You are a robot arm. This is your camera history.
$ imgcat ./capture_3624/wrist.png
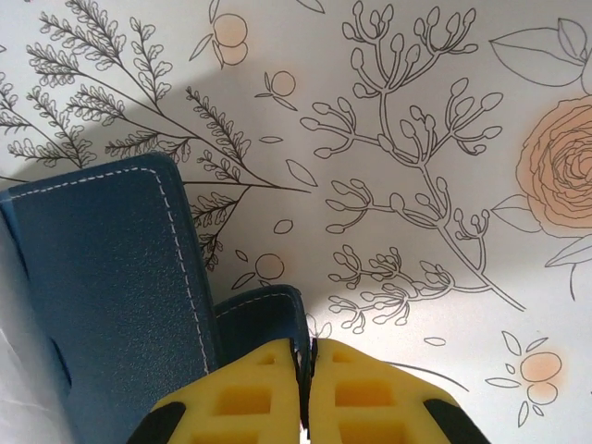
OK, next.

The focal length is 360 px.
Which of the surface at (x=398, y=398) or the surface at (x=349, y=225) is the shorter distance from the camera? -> surface at (x=398, y=398)
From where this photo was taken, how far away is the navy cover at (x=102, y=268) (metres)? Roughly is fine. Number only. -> 0.10
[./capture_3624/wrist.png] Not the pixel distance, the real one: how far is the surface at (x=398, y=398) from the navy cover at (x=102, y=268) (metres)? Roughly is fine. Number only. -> 0.08
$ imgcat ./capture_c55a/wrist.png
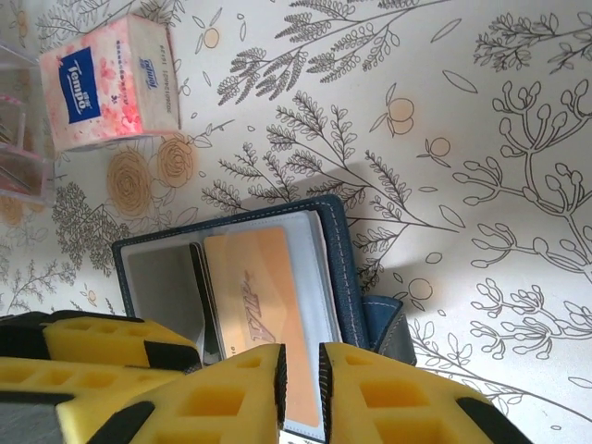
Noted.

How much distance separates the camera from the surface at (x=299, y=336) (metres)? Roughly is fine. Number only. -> 0.15
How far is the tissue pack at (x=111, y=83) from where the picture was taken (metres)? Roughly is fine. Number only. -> 0.17
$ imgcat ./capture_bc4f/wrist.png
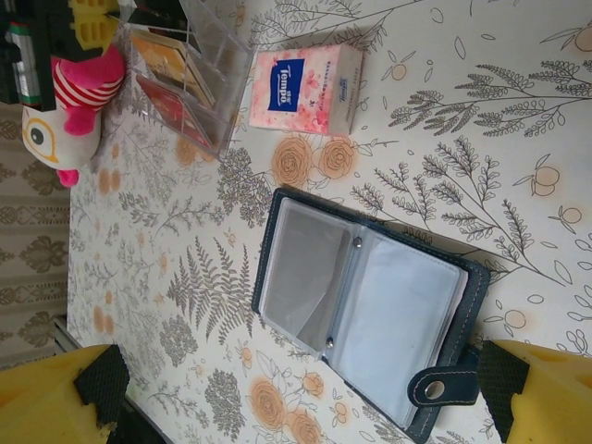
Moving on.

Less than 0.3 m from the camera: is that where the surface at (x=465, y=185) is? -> yes
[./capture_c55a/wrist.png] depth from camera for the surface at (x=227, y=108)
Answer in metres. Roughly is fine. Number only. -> 0.17
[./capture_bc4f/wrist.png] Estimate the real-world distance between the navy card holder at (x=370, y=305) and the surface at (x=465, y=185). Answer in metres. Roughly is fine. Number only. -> 0.09
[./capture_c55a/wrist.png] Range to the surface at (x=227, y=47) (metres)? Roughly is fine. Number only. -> 0.17
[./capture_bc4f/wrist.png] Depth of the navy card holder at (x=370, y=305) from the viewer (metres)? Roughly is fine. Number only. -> 0.21
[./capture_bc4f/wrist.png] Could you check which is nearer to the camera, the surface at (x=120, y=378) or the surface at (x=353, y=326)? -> surface at (x=120, y=378)
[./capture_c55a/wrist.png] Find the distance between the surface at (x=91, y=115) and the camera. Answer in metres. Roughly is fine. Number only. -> 0.18
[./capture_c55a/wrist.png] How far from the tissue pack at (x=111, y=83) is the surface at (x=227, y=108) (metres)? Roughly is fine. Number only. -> 0.05
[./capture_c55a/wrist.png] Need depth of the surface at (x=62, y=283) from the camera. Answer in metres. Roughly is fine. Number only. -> 0.26
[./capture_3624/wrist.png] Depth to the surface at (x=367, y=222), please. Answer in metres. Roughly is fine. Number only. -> 0.11
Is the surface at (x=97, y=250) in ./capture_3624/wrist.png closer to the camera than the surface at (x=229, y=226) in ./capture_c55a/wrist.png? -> yes
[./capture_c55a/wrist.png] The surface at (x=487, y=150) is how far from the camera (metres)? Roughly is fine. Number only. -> 0.12
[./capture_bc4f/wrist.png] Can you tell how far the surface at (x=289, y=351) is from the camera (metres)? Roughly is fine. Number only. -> 0.27
